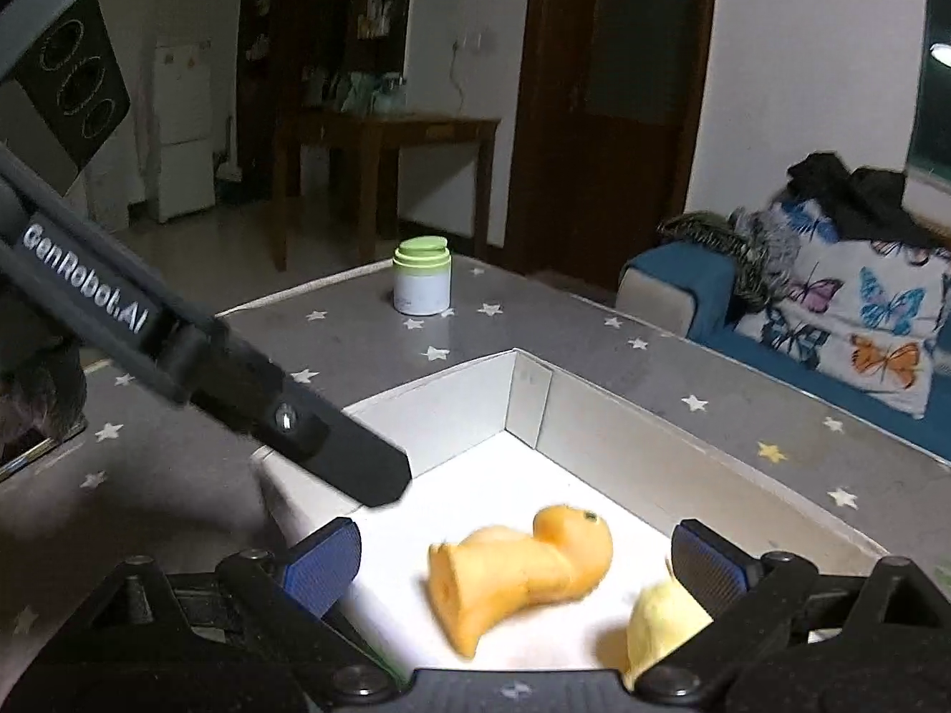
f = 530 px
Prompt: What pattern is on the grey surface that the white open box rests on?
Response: Scattered stars

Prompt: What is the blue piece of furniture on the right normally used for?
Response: Sitting on

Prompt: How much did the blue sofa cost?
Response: The photo can't show what the sofa cost.

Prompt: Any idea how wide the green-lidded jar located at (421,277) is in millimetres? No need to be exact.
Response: approximately 61mm

